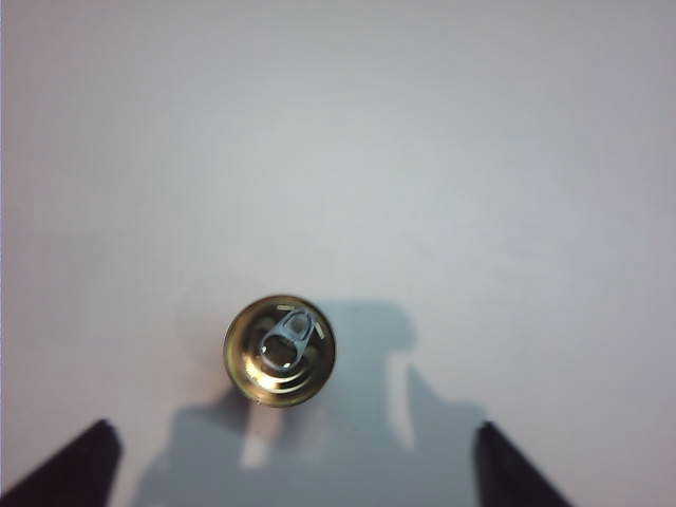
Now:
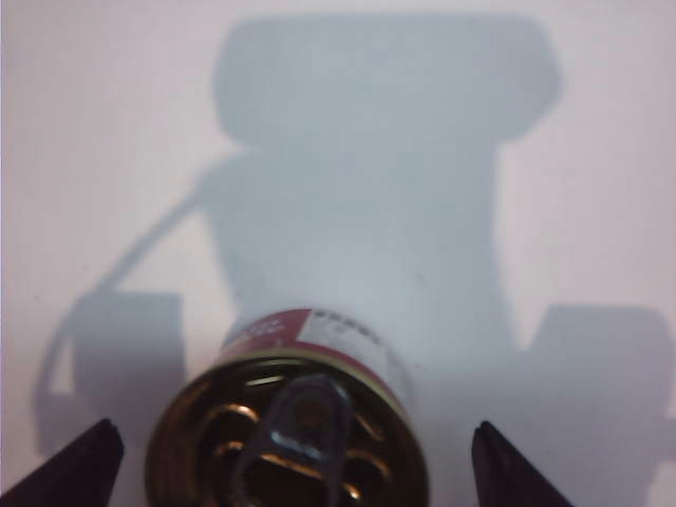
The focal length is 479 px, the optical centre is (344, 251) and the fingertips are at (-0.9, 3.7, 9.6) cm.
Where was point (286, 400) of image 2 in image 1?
[290, 317]
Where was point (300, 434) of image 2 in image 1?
[291, 330]
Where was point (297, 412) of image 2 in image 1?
[293, 322]
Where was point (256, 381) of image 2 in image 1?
[279, 307]
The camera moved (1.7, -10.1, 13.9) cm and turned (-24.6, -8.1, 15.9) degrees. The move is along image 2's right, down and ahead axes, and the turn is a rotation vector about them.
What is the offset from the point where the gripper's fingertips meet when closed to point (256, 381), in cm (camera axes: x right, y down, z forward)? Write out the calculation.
Same point in image 1: (279, 307)
Lens distortion: small
Corrected for the turn = (279, 307) rotated by (24.6, 8.1, -15.9) degrees = (335, 106)
Parallax in y = 106 - 381 = -275 px
Pixels from centre = 106 - 251 = -145 px
Depth = (focal length * move down - pixels from centre * move ahead) / parallax = (479 * (-10.1) - (-145) * 13.9) / (-275) = (-4837.9 - (-2015.5)) / (-275) = -2822.4 / (-275) = 10.3 cm
Right of the camera = (x - centre x) * depth / focal length = (256 - 344) * 10.3 / 479 = -1.9 cm
Down from the camera = (y - centre y) * depth / focal length = (381 - 251) * 10.3 / 479 = 2.8 cm
Offset = (right, down, depth) - fingertips = (-1.9, 2.8, 10.3) - (-0.9, 3.7, 9.6) = (-1.0, -0.9, 0.7) cm
Between the fingers? maybe
